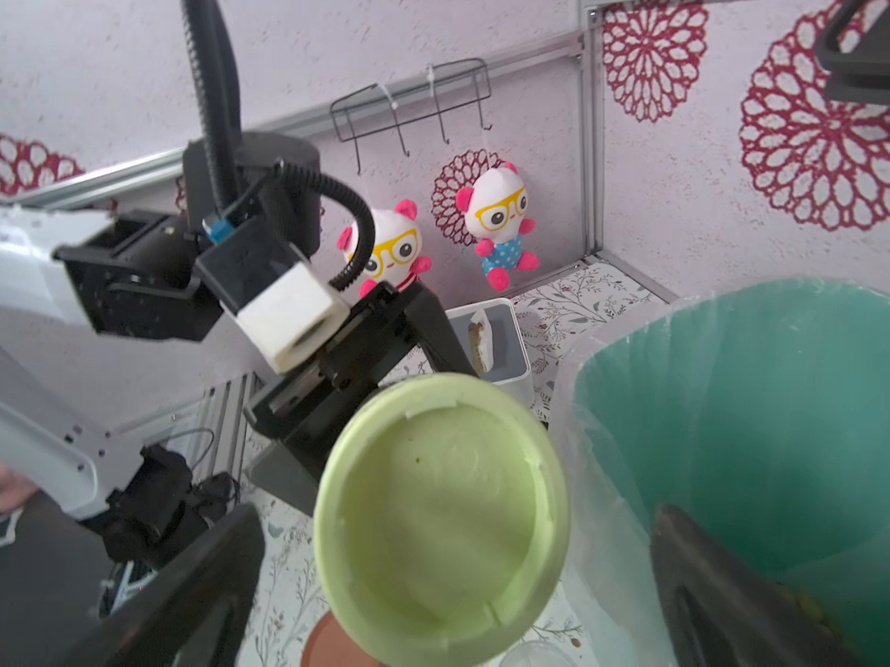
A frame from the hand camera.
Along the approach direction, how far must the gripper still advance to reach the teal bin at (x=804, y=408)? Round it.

Approximately 6 inches.

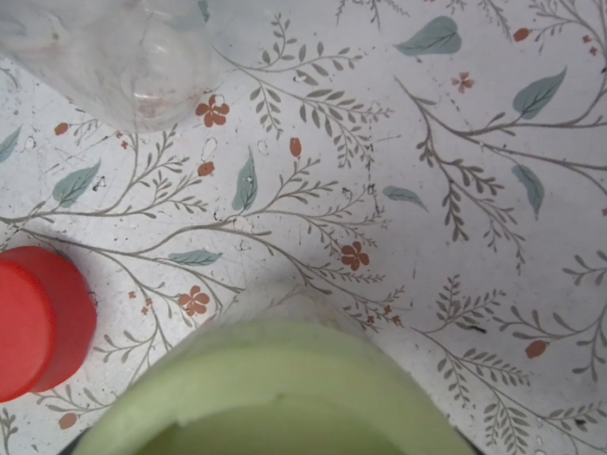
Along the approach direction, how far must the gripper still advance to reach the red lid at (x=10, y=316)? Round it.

Approximately 3 inches.

